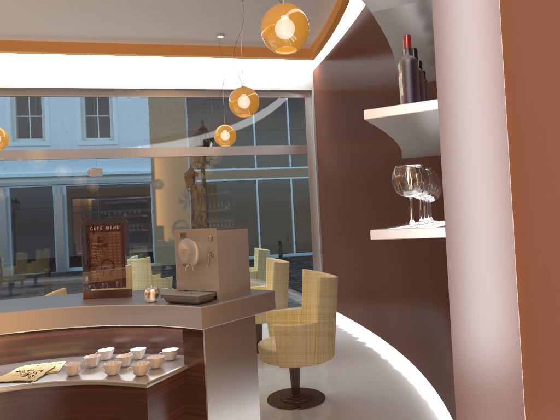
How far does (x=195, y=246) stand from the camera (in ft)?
7.35

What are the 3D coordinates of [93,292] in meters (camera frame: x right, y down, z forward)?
(-0.98, 0.44, 2.56)

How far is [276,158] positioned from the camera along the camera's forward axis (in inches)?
299

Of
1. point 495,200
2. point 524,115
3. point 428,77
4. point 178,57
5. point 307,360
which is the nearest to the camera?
point 495,200

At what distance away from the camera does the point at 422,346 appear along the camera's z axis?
4.06 m

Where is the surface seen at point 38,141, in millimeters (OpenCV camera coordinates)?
(-3429, -973, 6873)

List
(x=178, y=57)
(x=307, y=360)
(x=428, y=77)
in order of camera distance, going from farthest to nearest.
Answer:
(x=178, y=57), (x=307, y=360), (x=428, y=77)

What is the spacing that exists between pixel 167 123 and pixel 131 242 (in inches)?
72.5

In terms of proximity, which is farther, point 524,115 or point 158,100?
point 158,100

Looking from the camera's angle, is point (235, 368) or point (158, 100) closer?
point (235, 368)

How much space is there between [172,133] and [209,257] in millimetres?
5343

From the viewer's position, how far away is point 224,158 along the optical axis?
7431 mm

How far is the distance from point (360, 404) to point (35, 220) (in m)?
5.28

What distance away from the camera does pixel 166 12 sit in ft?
18.9

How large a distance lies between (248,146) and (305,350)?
14.5ft

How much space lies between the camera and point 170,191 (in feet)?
23.8

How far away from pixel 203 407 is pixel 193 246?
28.6 inches

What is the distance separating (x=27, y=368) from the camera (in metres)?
2.25

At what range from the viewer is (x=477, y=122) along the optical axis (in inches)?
60.7

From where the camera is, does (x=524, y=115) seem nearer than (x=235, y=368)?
Yes

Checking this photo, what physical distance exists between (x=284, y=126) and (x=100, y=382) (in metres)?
6.01

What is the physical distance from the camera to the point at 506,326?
4.93 feet

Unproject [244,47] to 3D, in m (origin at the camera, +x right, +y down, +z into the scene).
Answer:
(-0.52, -2.35, 7.01)
